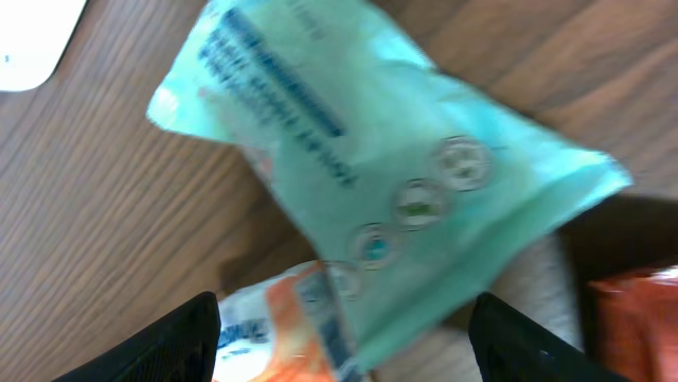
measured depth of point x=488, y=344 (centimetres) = 8.3
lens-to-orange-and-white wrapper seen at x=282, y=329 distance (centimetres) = 11.0
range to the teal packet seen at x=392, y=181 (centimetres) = 8.3
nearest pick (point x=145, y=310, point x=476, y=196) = point x=476, y=196
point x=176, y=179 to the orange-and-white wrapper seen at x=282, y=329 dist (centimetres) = 8.8
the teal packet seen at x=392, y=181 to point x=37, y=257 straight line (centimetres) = 23.1
